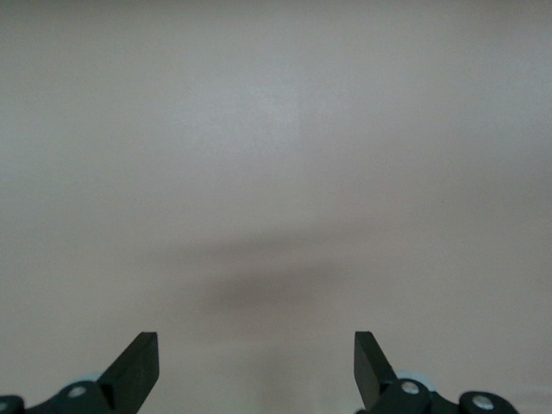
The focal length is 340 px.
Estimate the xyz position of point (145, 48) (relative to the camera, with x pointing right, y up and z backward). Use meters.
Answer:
(-0.225, 0.274, -0.560)

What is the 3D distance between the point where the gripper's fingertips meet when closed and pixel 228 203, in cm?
45.7

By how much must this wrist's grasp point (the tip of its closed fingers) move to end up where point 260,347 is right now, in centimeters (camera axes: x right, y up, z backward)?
(-2.5, -20.5, -48.8)

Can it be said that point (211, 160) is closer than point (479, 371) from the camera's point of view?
Yes

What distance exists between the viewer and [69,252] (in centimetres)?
61.0

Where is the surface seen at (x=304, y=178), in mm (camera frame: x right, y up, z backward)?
(46, 57, -605)

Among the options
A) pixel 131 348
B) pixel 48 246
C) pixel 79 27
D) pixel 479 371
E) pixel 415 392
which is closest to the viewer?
pixel 415 392

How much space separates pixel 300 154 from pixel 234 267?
0.242 meters

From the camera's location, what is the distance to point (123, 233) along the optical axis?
0.610m

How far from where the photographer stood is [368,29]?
568 mm

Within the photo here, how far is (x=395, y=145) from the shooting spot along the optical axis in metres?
0.601

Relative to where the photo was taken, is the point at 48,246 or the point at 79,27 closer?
the point at 79,27

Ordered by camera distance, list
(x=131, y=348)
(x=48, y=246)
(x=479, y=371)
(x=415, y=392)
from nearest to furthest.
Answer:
(x=415, y=392)
(x=131, y=348)
(x=48, y=246)
(x=479, y=371)

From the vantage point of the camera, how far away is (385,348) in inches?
25.97

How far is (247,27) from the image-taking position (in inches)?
22.07

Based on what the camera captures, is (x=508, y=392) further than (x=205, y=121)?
Yes

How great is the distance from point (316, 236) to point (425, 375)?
0.370 meters

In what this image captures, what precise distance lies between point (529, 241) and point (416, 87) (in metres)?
0.368

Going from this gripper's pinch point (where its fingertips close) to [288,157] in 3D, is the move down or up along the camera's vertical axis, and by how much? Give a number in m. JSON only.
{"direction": "up", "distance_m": 0.157}

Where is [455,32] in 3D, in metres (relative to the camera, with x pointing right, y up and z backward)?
(0.307, 0.309, -0.574)

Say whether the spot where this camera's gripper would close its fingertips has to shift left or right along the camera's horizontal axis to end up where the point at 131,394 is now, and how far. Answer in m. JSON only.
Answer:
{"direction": "left", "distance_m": 0.044}

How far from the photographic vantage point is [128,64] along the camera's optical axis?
1.847ft

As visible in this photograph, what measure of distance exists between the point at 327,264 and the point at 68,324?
1.660 ft

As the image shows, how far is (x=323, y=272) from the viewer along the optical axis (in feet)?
2.079

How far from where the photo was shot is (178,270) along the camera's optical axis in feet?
2.053

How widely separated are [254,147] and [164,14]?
26.6cm

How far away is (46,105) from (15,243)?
256 mm
